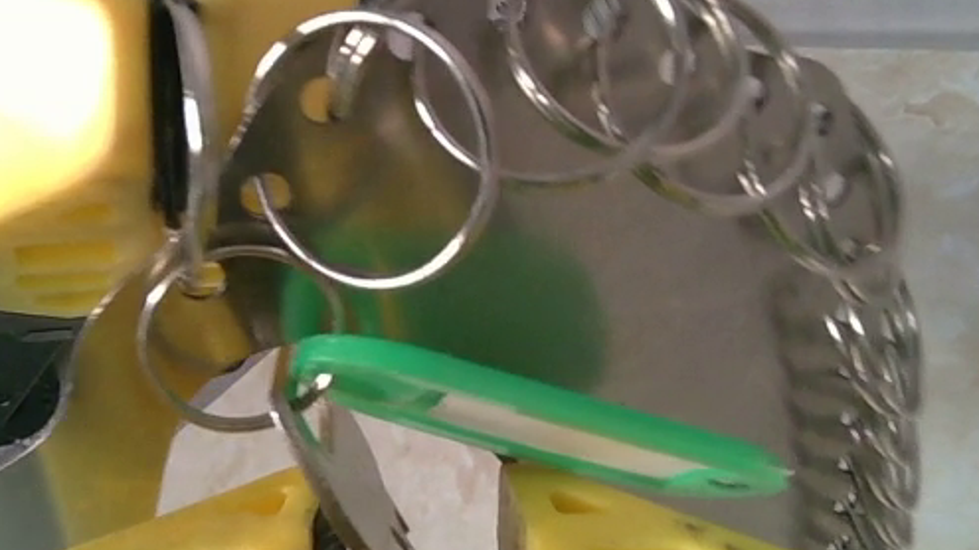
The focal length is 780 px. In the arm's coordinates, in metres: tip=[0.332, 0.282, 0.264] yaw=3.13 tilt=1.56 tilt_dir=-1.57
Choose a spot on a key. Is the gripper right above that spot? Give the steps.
Key: pixel (534, 418)
Spot straight below the gripper: (421, 502)
Offset right in the picture ≈ 0.022 m
Offset up in the picture ≈ -0.013 m (as if seen from straight overhead; perspective puts the point's pixel above the landing spot)
Picture right, in the arm's axes = (cos(yaw), sin(yaw)) = (cos(3.13), sin(3.13)) = (-1.000, 0.012)
Picture up, in the arm's axes = (-sin(yaw), cos(yaw)) = (-0.012, -1.000)
Move = offset right · picture right + offset up · picture up = 0.022 · (-1.000, 0.012) + (-0.013) · (-0.012, -1.000) = (-0.022, 0.013) m
New position = tip + move = (0.332, 0.282) + (-0.022, 0.013) = (0.310, 0.295) m
Distance to move = √((-0.022)² + 0.013²) = 0.026 m
Lined up (within 0.02 m)? 0.026 ≥ 0.02, so no
